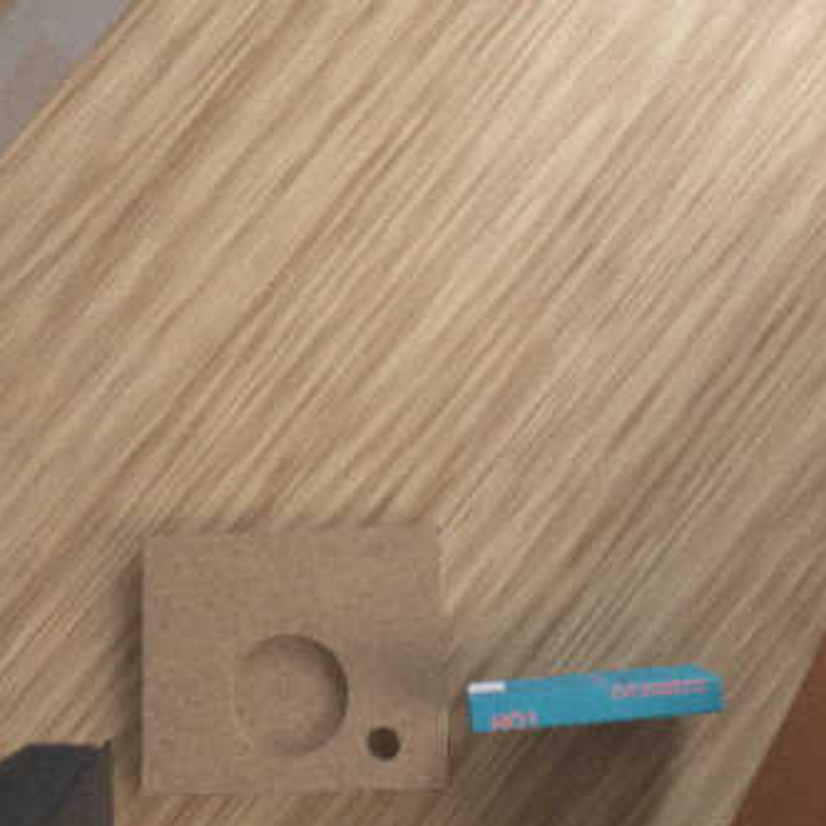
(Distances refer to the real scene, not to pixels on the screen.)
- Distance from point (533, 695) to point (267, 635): 0.084 m
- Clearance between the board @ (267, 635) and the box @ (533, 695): 0.007 m
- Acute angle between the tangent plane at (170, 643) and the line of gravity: 90°
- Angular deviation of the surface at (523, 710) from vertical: 89°
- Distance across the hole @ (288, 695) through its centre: 0.037 m
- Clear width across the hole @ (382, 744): 0.011 m
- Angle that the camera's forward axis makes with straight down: 11°
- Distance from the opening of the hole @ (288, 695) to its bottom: 0.005 m
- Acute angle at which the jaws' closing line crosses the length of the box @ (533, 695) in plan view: 6°
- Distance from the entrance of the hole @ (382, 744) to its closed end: 0.007 m
